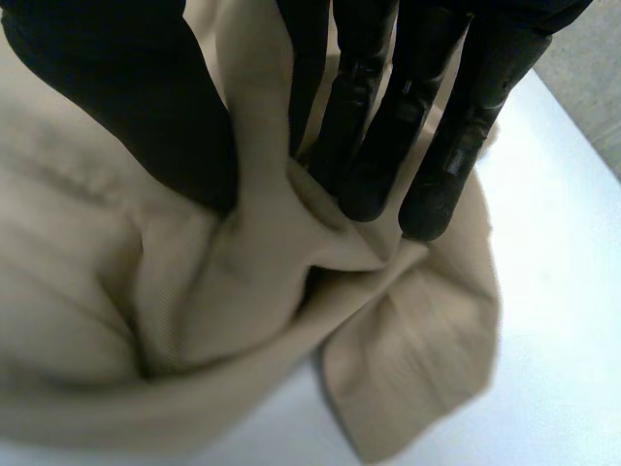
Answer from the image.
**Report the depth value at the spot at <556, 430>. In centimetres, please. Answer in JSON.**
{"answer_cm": 33.9}

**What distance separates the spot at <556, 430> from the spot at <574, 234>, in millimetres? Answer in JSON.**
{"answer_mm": 233}

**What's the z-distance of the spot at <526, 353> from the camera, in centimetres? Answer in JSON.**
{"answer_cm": 36.5}

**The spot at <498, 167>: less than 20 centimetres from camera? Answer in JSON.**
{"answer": false}

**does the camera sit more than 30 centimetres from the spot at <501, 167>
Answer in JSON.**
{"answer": true}

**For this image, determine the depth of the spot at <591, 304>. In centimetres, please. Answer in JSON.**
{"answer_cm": 41.5}

